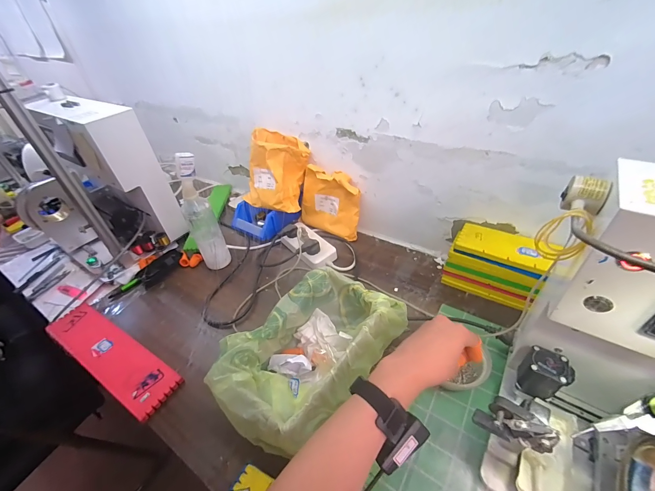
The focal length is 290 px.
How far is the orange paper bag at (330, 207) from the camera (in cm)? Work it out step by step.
Edge pixels: (308, 164), (355, 240)
Physical span ~ 23.0 cm
Span in the image = sqrt((355 - 308)**2 + (240 - 164)**2) = 89 px
Depth = focal length * physical span / span in the image = 290 * 23.0 / 89 = 74.9 cm
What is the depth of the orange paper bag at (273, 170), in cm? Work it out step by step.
Edge pixels: (283, 134), (269, 209)
Physical span ~ 19.8 cm
Span in the image = sqrt((283 - 269)**2 + (209 - 134)**2) = 76 px
Depth = focal length * physical span / span in the image = 290 * 19.8 / 76 = 75.6 cm
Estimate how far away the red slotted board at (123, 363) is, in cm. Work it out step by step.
Edge pixels: (70, 311), (164, 401)
Physical span ~ 25.2 cm
Span in the image = sqrt((164 - 70)**2 + (401 - 311)**2) = 130 px
Depth = focal length * physical span / span in the image = 290 * 25.2 / 130 = 56.2 cm
